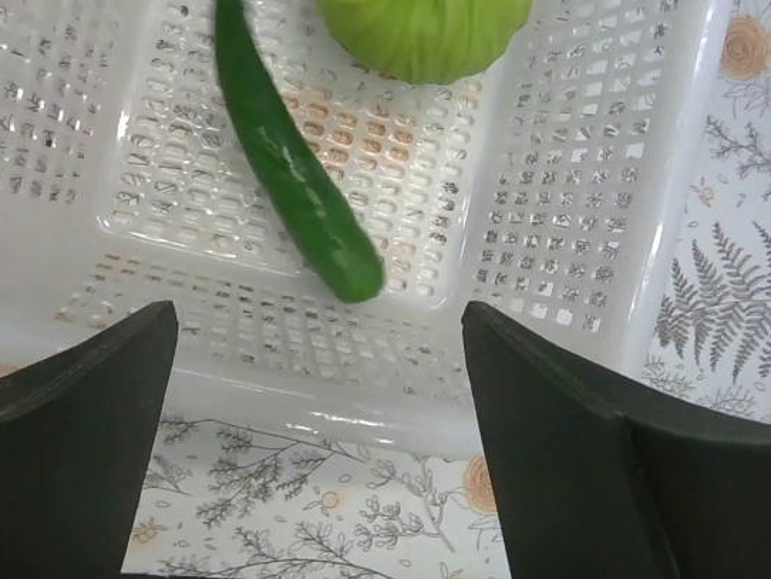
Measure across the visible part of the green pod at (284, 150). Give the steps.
Real size ~ 15.8 cm
Opposite edges: (214, 8), (360, 301)
Size in pixels = sqrt((360 - 214)**2 + (301 - 8)**2) = 327 px
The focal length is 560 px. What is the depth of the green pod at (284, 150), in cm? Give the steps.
Depth = focal length * real size / size in pixels = 560 * 15.8 / 327 = 27.1 cm
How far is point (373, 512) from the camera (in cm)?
30.3
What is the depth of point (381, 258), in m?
0.297
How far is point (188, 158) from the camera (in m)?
0.274
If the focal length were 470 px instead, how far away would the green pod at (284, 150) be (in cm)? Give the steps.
Depth = focal length * real size / size in pixels = 470 * 15.8 / 327 = 22.7 cm
